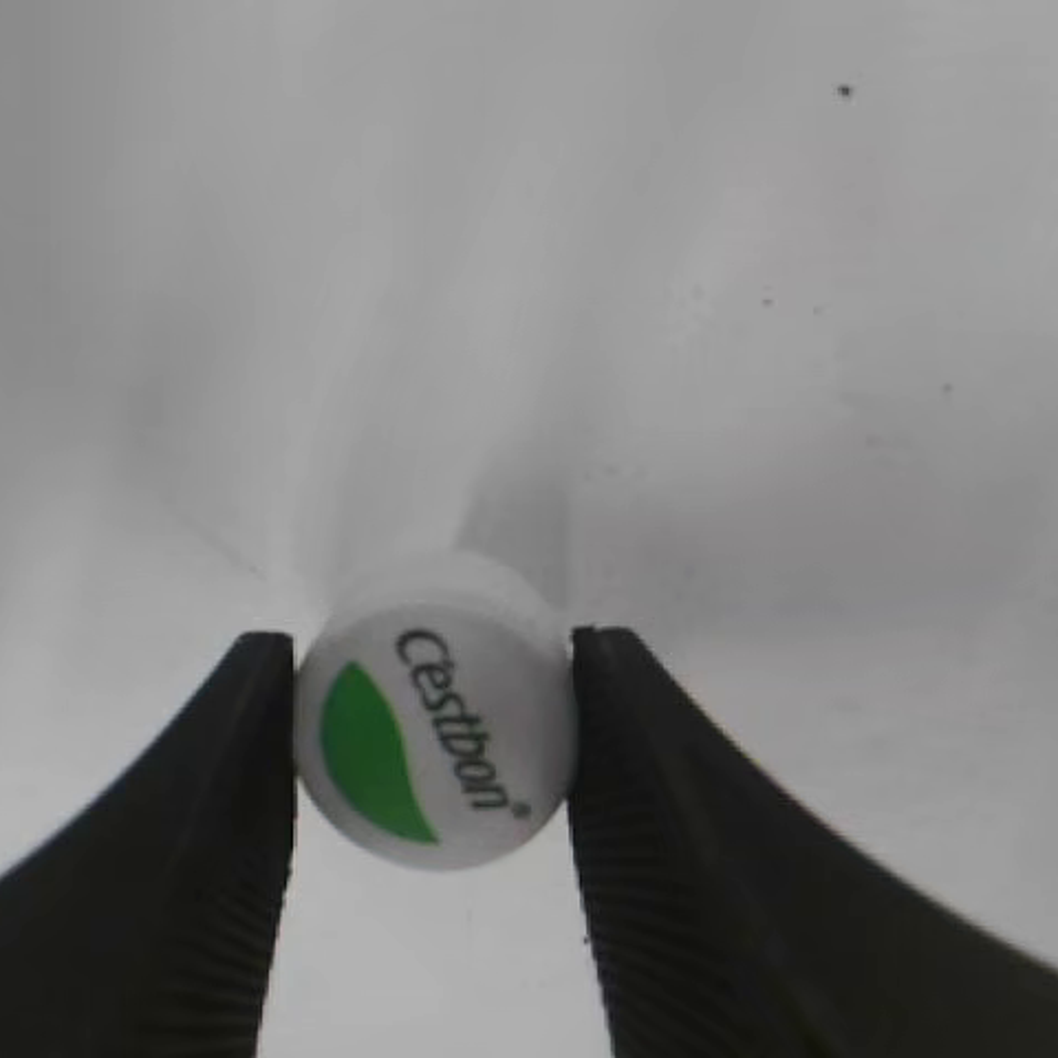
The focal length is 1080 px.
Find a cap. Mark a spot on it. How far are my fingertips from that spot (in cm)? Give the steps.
Where the fingertips would meet: at (437, 715), depth ≈ 12.1 cm
Cap: at (430, 743), depth ≈ 10.8 cm
Ahead = object depth - fingertip depth = 10.8 - 12.1 = -1.3 cm
Right of the fingertips ≈ -0.1 cm
Down from the fingertips ≈ 0.0 cm
Straight-line distance = sqrt(ahead^2 + right^2 + down^2) = sqrt((-1.3)^2 + (-0.1)^2 + 0.0^2) = 1.3 cm
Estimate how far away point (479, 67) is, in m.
0.118
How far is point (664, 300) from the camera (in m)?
0.121
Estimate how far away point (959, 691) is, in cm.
12.6
